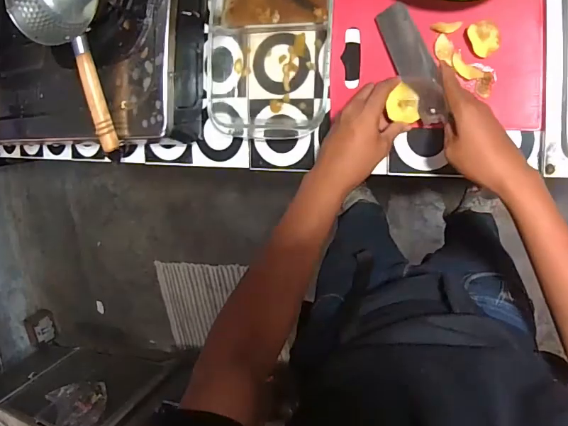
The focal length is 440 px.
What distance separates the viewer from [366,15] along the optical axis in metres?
0.517

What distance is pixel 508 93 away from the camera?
480 mm

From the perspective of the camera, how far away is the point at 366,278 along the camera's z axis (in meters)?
0.626

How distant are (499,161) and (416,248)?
1.027 m

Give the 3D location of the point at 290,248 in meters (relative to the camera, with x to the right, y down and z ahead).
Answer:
(0.006, 0.036, 0.452)

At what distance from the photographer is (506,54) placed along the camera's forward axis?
1.539 ft

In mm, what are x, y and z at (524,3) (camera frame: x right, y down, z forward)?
(294, -267, 444)

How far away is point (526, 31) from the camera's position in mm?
453

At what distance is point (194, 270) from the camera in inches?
67.48

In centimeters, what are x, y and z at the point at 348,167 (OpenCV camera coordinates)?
(7.0, -5.0, 46.8)

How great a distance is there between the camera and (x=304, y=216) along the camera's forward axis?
18.08 inches

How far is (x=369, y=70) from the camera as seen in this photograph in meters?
0.533

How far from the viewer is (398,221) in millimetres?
1360
